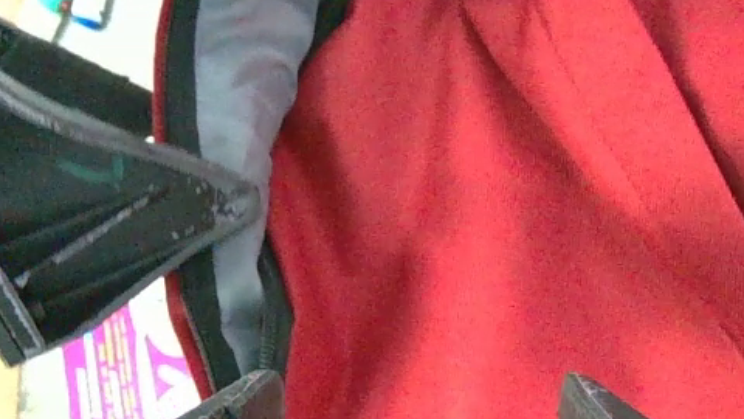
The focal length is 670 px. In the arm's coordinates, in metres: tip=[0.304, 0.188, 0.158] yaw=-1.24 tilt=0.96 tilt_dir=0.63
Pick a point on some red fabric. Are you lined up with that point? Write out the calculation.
Red fabric: pixel (673, 162)
Going straight down, the gripper lands at: (540, 362)
Gap right in the picture ≈ 0.046 m
Gap up in the picture ≈ 0.064 m
Picture right, in the arm's axes = (cos(yaw), sin(yaw)) = (cos(-1.24), sin(-1.24)) = (0.325, -0.946)
Picture up, in the arm's axes = (-sin(yaw), cos(yaw)) = (0.946, 0.325)
Move = gap right × picture right + gap up × picture up = 0.046 × (0.325, -0.946) + 0.064 × (0.946, 0.325) = (0.075, -0.023) m
Goal = tip + move = (0.304, 0.188) + (0.075, -0.023) = (0.379, 0.165) m
Length of the move = √(0.075² + (-0.023)²) = 0.078 m
Lined up (within 0.02 m)? 0.078 ≥ 0.02, so no
